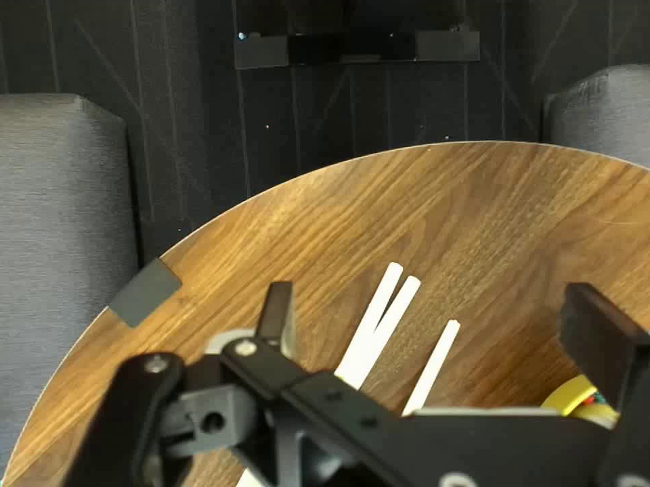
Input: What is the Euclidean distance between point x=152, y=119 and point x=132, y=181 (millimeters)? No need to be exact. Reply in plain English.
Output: The distance separating point x=152, y=119 and point x=132, y=181 is roughly 170mm.
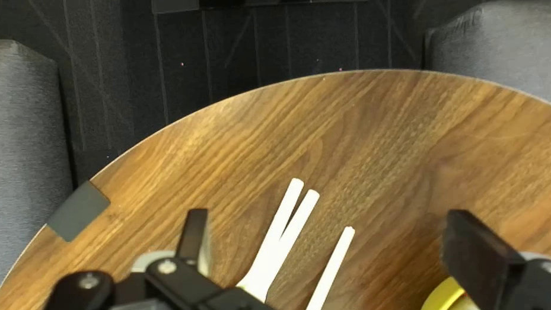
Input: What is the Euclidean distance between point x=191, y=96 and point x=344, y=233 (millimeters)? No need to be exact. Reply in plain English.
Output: The distance separating point x=191, y=96 and point x=344, y=233 is roughly 992mm.
